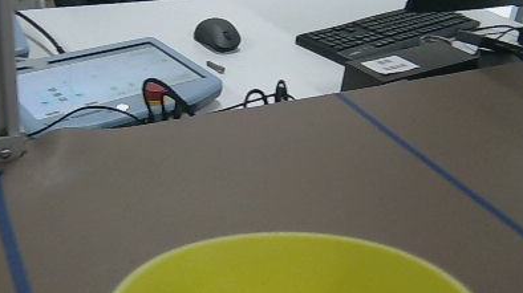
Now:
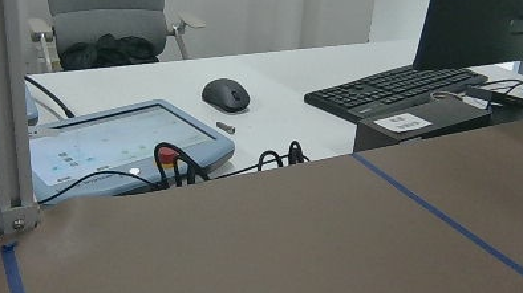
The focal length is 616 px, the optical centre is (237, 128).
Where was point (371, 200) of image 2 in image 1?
[350, 139]
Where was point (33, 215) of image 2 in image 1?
[20, 145]
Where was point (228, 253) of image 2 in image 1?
[208, 185]
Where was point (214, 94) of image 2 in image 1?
[205, 34]
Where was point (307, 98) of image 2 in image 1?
[298, 40]
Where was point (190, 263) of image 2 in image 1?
[170, 193]
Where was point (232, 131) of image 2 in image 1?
[222, 71]
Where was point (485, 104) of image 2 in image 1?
[474, 48]
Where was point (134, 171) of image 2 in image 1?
[122, 107]
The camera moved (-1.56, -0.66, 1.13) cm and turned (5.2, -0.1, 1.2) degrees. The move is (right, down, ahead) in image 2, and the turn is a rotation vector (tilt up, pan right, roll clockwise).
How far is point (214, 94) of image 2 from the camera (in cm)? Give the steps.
In image 1: (205, 34)
Lens distortion: small
Corrected for the turn = (205, 34) rotated by (-5.2, 0.1, -1.2) degrees = (205, 91)
Disparity in x = 205 - 214 = -9 px, too small to triangulate
Estimated depth ~ 110.8 cm
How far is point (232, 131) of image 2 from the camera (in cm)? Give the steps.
In image 1: (222, 71)
Lens distortion: small
Corrected for the turn = (222, 71) rotated by (-5.2, 0.1, -1.2) degrees = (223, 127)
Disparity in x = 223 - 232 = -9 px, too small to triangulate
Estimated depth ~ 100.2 cm
